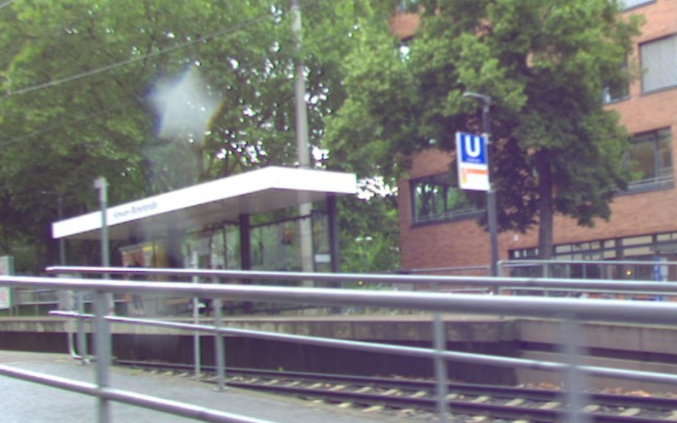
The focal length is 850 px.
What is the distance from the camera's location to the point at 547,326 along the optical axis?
12.8 metres

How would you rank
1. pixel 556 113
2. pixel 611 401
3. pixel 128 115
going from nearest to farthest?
pixel 611 401, pixel 556 113, pixel 128 115

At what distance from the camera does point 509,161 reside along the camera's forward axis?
78.5 feet

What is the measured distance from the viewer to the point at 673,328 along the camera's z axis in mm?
11099

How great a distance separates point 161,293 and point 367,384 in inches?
484

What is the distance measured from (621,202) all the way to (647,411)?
23.8 metres

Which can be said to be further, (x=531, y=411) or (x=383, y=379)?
(x=383, y=379)

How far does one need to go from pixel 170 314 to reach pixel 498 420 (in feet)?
48.4

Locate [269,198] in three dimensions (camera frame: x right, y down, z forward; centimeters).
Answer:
(-151, -26, 2066)

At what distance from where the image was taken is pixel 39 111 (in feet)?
92.8

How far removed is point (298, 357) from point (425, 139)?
281 inches

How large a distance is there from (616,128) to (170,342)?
14.3 meters

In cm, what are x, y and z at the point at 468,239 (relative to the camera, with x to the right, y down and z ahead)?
(572, 116, 3711)

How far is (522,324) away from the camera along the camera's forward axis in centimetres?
1320

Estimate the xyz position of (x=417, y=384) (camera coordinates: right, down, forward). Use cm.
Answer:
(126, 266, 1342)

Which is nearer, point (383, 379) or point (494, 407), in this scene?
point (494, 407)

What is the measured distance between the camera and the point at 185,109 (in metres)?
35.9

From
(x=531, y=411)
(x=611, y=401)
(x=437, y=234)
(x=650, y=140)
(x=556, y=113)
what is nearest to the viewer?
(x=531, y=411)

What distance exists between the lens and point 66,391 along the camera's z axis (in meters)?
6.08

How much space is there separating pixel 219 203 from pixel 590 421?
44.3 feet

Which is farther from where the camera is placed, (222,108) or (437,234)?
(437,234)

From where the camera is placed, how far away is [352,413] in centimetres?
1074

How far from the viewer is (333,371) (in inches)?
595
